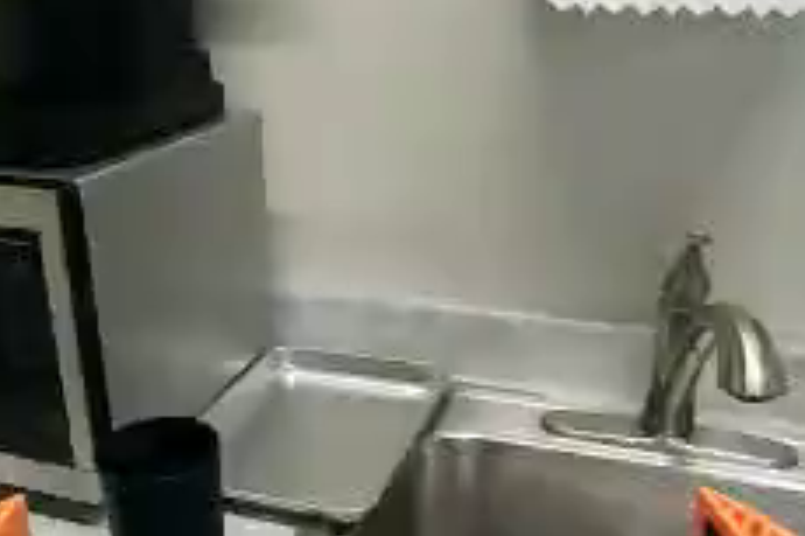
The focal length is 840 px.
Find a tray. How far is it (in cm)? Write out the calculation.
Location: (316, 429)
Endpoints: (208, 413), (404, 449)
Apparent span = sqrt((404 - 208)^2 + (449 - 413)^2) = 199 px
Actual span ≈ 22.0 cm
Distance = focal length * actual span / apparent span = 840 * 22.0 / 199 = 92.9 cm
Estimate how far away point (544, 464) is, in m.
0.906
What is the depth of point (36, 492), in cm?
78.0
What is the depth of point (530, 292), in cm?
100.2
